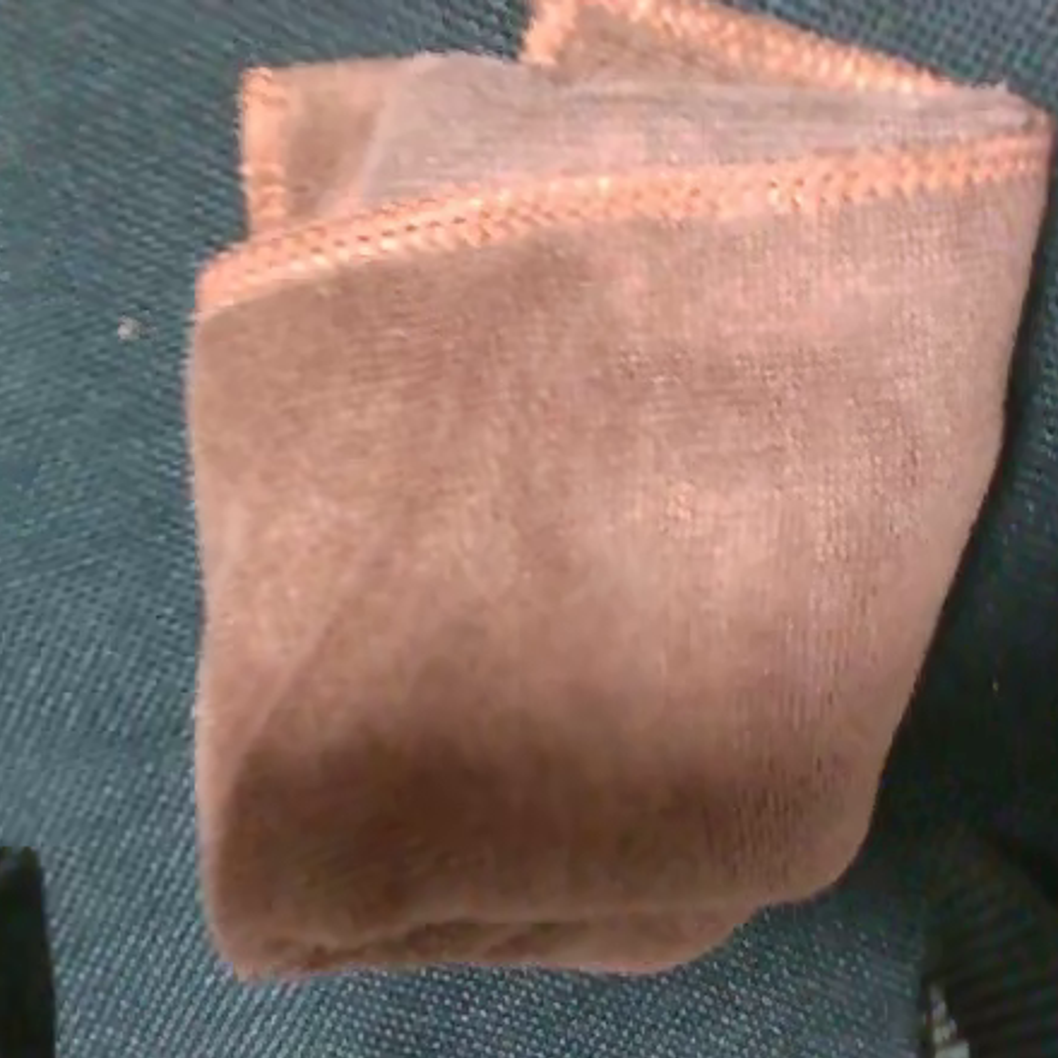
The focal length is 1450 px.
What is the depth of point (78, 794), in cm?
21.4
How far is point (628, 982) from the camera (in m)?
0.220
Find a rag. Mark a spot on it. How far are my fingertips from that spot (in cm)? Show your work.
Where the fingertips would meet: at (481, 940), depth ≈ 12.4 cm
Rag: at (597, 530), depth ≈ 15.6 cm
Ahead = object depth - fingertip depth = 15.6 - 12.4 = 3.2 cm
Right of the fingertips ≈ 1.3 cm
Down from the fingertips ≈ -3.6 cm
Total distance = √(ahead² + right² + down²) = √(3.2² + 1.3² + (-3.6)²) = 5.0 cm
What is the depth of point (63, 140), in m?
0.188
